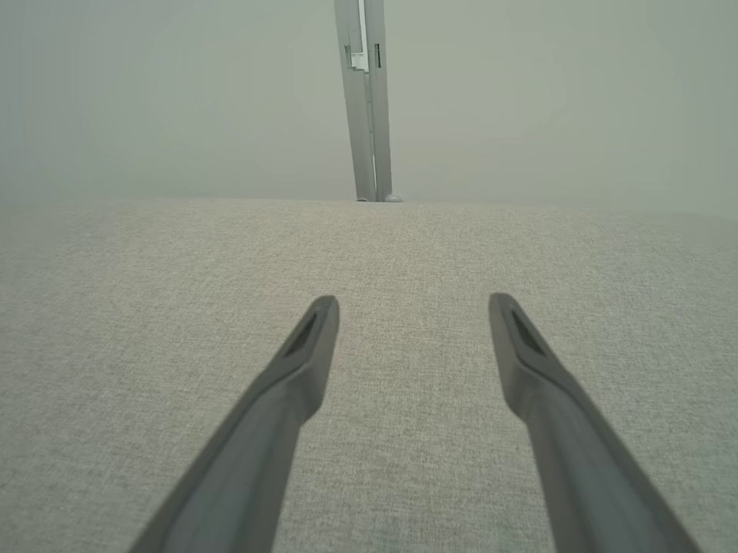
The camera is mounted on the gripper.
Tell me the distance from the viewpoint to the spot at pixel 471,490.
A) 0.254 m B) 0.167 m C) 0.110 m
B)
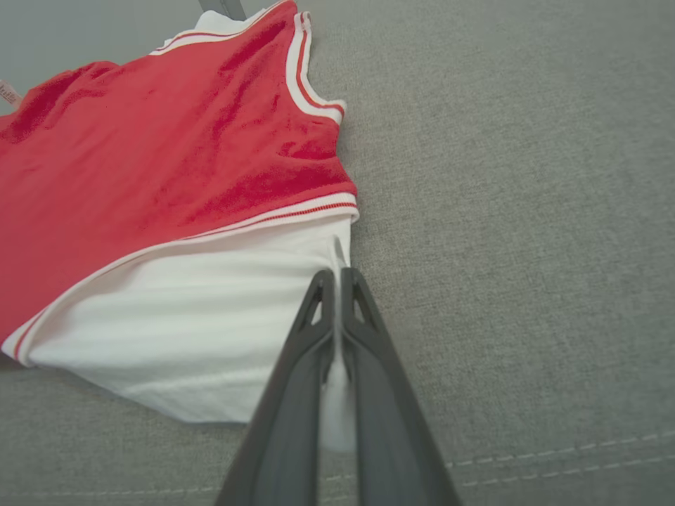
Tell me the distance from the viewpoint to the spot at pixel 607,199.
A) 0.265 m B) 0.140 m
B)
